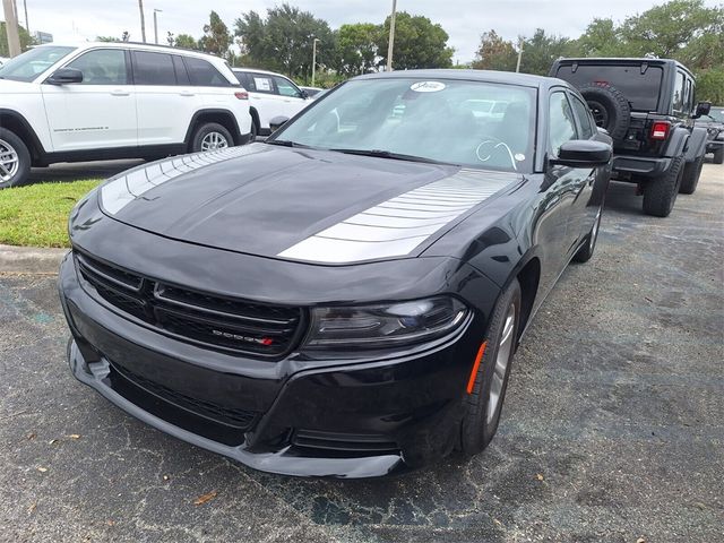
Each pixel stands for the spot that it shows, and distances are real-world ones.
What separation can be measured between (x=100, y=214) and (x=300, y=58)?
56.0 m

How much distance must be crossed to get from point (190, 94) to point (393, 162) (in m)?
6.14

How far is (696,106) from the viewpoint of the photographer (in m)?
9.21

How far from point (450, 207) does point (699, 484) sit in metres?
1.52

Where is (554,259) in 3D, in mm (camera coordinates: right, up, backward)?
(1078, 66, -3066)

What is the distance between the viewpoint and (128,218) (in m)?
2.09

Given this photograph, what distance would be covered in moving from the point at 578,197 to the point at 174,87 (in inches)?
248

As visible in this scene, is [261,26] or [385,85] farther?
[261,26]

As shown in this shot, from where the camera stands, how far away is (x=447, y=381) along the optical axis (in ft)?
5.76

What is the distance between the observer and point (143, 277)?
6.01ft

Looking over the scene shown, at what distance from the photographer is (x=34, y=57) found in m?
6.77

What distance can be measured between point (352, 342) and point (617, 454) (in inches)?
58.0

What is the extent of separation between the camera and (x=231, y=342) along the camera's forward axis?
68.8 inches

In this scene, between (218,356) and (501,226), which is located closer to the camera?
(218,356)

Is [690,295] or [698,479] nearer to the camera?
[698,479]

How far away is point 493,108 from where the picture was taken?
122 inches

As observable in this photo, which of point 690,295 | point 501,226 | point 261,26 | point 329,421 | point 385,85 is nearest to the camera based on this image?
point 329,421

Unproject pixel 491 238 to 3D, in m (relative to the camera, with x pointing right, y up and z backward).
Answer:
(0.47, 0.12, -1.99)

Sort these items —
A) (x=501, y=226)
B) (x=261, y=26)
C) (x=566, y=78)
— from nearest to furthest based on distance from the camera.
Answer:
(x=501, y=226), (x=566, y=78), (x=261, y=26)

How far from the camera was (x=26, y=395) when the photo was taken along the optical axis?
8.48 feet

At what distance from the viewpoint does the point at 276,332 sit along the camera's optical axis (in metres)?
1.69

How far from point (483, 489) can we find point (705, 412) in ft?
4.67

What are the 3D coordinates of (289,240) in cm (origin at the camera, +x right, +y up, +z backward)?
(-25, 10, -185)
